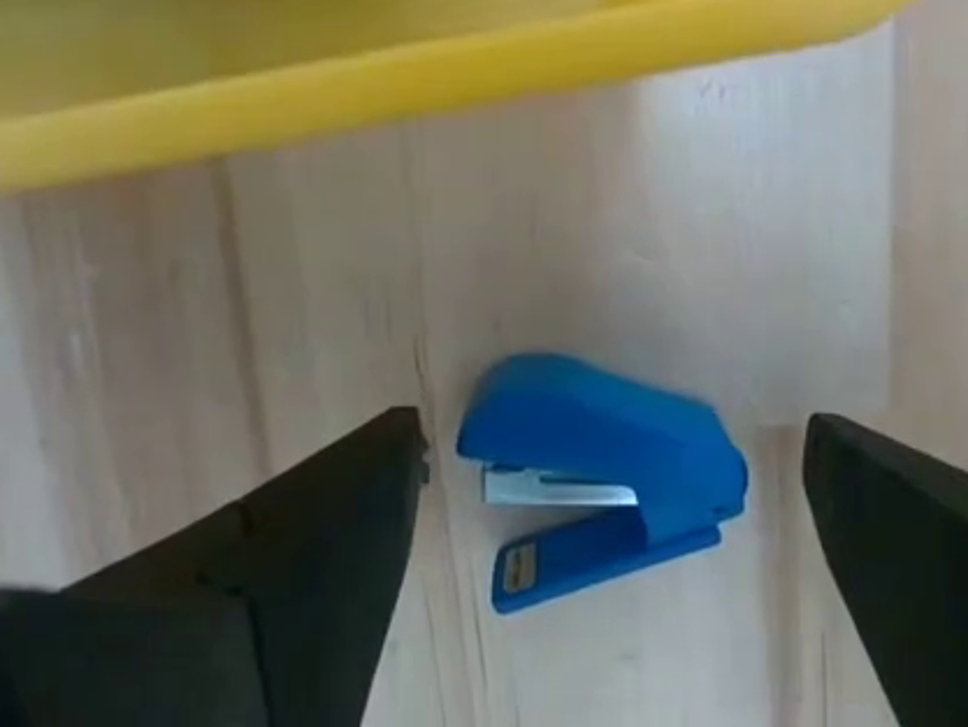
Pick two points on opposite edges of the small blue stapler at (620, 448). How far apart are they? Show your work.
Actual span ≈ 3.5 cm
Opposite edges: (482, 494), (718, 416)
Span in pixels = √((718 − 482)² + (494 − 416)²) = 249 px
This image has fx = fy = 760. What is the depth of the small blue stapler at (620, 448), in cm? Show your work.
Depth = focal length × actual span / span in pixels = 760 × 3.5 / 249 = 10.7 cm
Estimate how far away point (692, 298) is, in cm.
11.1
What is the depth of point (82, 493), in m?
0.12
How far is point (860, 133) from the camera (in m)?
0.11
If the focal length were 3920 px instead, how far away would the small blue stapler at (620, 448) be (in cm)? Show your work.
Depth = focal length × actual span / span in pixels = 3920 × 3.5 / 249 = 55.1 cm
